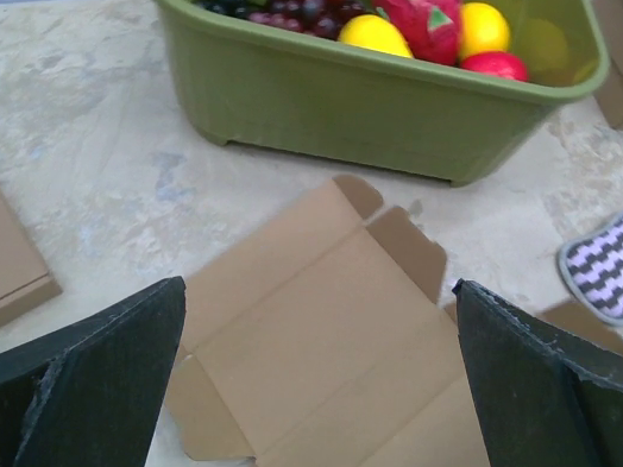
Which direction and how far sideways to align the fingertips with the cardboard @ (5, 278) in inches? 9.1 inches to the left
What's the approach distance from the fingertips to the cardboard @ (5, 278) in inches? approx. 4.0 inches
